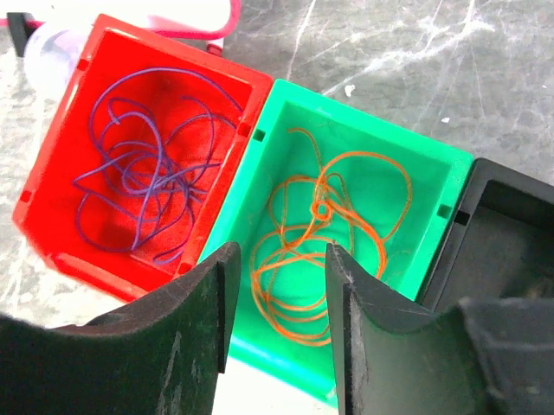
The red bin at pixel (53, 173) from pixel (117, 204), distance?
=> ~6.6cm
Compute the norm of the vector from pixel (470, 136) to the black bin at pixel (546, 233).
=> ~8.9cm
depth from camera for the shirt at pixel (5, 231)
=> This photo doesn't show any shirt.
